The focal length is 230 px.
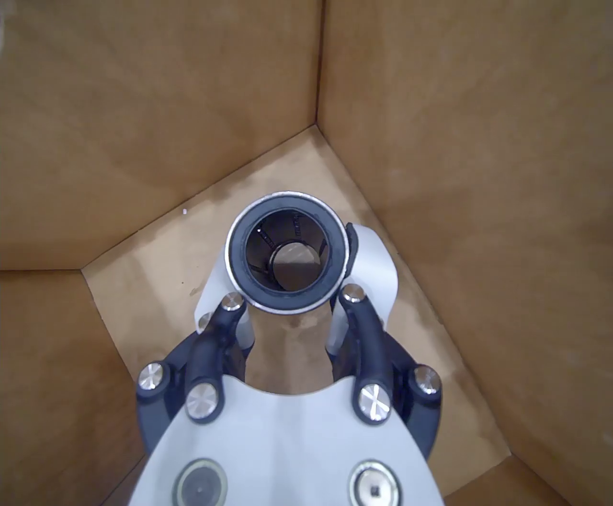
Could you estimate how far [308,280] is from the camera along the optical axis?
15.0cm

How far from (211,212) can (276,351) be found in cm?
11.0

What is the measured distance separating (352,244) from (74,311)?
191mm

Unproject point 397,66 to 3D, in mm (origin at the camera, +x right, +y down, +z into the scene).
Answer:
(34, -59, 72)

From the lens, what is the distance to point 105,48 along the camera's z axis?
6.2 cm

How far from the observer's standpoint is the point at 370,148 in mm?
119

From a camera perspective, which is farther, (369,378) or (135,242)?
(135,242)

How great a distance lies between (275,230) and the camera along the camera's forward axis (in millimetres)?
117

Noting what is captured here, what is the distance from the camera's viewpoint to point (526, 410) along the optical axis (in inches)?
4.10

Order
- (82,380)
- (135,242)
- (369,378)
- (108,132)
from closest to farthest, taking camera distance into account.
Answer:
1. (369,378)
2. (108,132)
3. (82,380)
4. (135,242)

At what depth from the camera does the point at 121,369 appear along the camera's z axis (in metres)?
0.159

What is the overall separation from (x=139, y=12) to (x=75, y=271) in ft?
0.611

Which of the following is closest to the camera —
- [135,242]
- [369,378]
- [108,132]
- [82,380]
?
[369,378]

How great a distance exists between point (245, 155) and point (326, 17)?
91 mm

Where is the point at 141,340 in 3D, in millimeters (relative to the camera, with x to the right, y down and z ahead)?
(-115, 71, 164)

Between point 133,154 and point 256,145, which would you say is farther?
point 256,145

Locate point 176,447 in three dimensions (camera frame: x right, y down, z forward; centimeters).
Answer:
(-2.8, 4.7, 5.0)

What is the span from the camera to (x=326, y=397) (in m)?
0.060

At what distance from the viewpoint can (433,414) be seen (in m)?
0.061

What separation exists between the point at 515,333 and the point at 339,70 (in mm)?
141

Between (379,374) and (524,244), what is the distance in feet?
0.191

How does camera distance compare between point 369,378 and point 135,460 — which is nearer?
point 369,378

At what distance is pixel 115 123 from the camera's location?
8.6 centimetres
